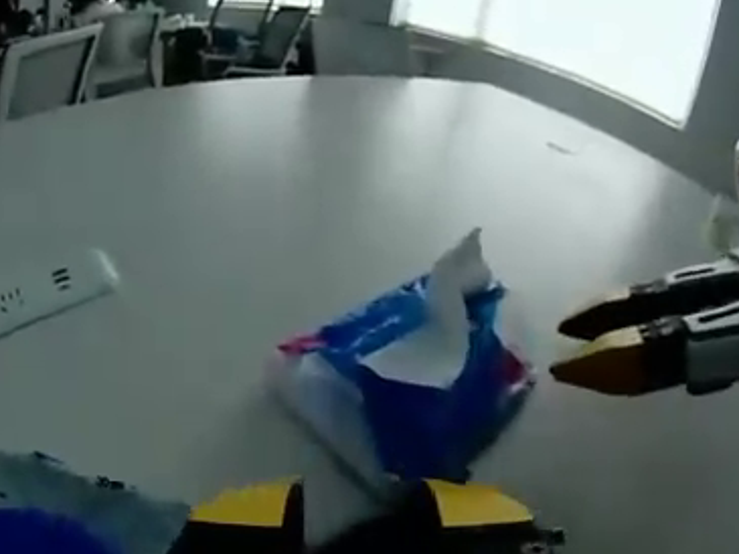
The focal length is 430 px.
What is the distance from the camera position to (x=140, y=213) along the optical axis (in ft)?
1.127

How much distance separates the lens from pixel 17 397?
0.178 meters

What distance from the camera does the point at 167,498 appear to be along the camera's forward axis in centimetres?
15.7

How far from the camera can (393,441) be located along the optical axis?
0.590 ft

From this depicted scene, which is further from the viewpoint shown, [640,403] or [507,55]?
[507,55]

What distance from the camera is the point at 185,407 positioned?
0.203 meters

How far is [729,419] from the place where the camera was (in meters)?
0.236

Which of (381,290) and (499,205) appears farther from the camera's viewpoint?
(499,205)

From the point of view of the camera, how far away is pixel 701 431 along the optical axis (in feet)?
0.740

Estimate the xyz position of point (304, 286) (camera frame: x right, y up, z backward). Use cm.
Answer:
(-4.5, -0.6, -29.5)

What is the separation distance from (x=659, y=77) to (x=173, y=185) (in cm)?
221.3

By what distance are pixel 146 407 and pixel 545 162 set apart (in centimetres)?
65.7

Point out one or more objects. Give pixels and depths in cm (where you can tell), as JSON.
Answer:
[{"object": "blue tissue pack", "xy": [412, 385]}, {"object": "black cable coil", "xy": [357, 542]}, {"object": "white table", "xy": [221, 195], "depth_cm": 38.5}]

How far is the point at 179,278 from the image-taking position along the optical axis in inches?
11.16

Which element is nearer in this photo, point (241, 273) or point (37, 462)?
point (37, 462)

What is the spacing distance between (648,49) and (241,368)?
7.544ft

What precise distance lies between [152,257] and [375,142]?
0.356m

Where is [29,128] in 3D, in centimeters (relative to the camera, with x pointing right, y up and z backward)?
(-57.1, 25.1, -51.9)
